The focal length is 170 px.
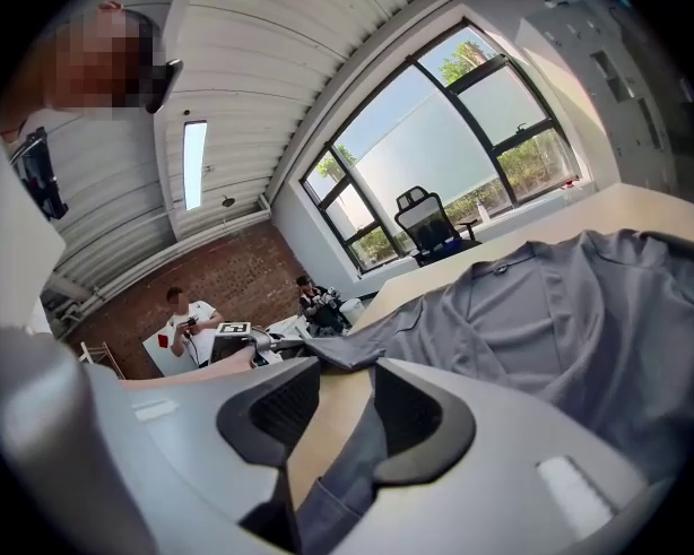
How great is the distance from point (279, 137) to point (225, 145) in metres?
0.791

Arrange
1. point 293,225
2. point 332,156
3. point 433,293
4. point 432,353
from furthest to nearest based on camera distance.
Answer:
point 293,225 → point 332,156 → point 433,293 → point 432,353

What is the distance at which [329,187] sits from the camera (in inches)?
106.00

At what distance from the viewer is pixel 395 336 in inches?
13.09

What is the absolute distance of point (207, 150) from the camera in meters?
1.340

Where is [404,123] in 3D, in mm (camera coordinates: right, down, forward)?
(698, -1887, 1605)

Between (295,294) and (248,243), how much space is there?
140.9cm

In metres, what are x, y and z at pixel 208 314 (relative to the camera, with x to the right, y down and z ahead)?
(-1.368, 0.370, 1.393)

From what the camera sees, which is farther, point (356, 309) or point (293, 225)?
point (293, 225)

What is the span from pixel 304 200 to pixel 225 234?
1631 millimetres

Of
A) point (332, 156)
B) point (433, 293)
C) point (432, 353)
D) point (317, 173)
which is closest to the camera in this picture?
point (432, 353)

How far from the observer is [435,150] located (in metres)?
1.597

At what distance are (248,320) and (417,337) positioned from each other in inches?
123.09

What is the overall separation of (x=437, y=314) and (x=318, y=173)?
3.087 meters

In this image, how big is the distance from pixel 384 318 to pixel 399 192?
2169 mm

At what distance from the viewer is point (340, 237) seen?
119.98 inches

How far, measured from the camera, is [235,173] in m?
2.020

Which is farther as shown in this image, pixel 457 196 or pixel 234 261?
pixel 234 261

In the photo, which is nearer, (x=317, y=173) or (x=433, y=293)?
(x=433, y=293)

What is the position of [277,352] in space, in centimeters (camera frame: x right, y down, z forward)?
(-13.1, 14.0, 29.2)

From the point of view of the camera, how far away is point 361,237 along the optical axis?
283.8 cm

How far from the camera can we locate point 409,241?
7.888 ft

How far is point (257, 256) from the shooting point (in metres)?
3.124
